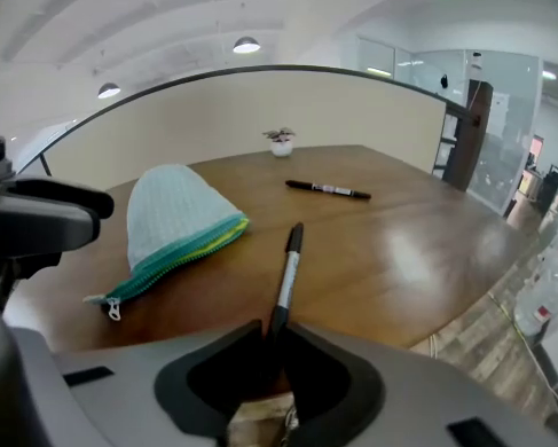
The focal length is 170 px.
Which is nearer to us in this shot, the black pen seen at (290, 271) or the surface at (394, 142)?
=> the black pen seen at (290, 271)
What's the z-distance of the surface at (321, 116) from the camera?
=> 53.9 cm
Please identify which of the surface at (402, 243) and the surface at (430, 308) is nearest the camera.
=> the surface at (430, 308)
Depth estimate for the surface at (319, 230), please.
=> 19.5 cm
